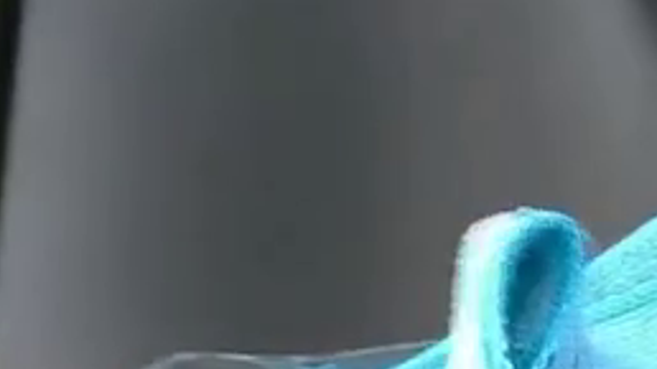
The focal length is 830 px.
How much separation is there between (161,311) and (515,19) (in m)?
0.231

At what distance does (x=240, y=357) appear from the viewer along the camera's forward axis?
1.330ft

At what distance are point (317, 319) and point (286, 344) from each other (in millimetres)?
20

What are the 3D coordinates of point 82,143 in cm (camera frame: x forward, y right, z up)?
(50.9, -14.1, 2.2)

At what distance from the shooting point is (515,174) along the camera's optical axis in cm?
36.4

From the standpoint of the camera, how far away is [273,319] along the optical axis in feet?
1.322

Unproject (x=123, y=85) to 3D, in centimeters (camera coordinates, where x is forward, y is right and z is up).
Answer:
(50.8, -11.7, 5.5)

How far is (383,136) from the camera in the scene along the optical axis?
40.6 centimetres

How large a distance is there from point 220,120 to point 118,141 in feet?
0.232

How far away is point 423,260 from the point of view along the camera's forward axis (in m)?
0.373

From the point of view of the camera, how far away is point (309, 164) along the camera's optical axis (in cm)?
42.2

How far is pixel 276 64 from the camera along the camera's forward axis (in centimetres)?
45.4

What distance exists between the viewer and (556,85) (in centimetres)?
36.8

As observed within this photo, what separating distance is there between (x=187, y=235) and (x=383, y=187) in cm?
11.6

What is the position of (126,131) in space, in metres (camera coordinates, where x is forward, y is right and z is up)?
(0.495, -0.113, 0.028)

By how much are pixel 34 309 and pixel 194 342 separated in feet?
0.390

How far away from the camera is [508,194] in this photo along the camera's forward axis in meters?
0.362

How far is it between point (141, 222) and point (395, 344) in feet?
0.569
